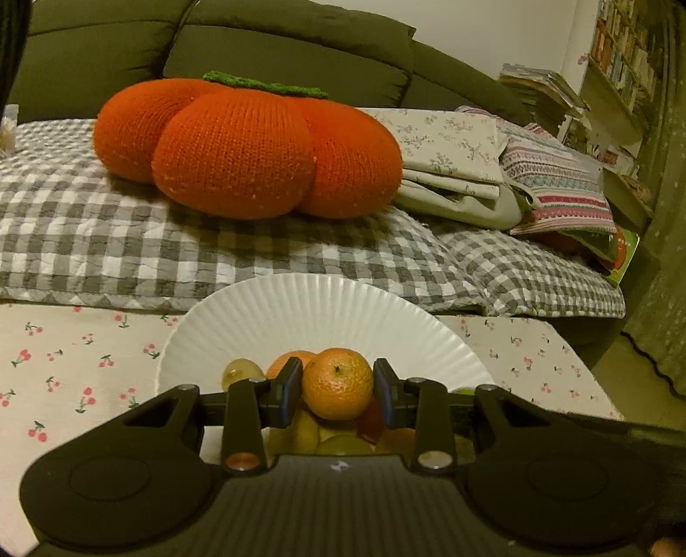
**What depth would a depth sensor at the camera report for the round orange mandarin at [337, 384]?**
0.137 metres

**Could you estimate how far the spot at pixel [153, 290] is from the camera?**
0.211 metres

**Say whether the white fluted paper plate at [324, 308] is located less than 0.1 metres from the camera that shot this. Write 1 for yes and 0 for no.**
0

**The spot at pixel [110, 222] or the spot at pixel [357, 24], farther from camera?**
The spot at pixel [357, 24]

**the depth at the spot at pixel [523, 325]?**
0.338 metres

